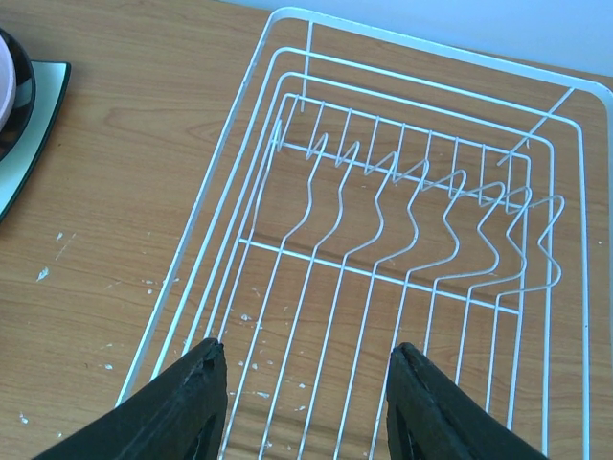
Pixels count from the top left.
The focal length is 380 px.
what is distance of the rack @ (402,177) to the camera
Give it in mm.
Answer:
Approximately 407 millimetres.
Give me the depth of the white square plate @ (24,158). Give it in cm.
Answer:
Close to 36.5 centimetres.
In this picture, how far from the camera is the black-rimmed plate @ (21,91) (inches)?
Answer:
13.8 inches from the camera.
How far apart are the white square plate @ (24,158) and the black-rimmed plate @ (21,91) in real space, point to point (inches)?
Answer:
It comes to 2.5 inches.
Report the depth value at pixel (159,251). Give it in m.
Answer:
Around 0.361 metres.
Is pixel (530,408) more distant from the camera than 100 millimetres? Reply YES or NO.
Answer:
YES
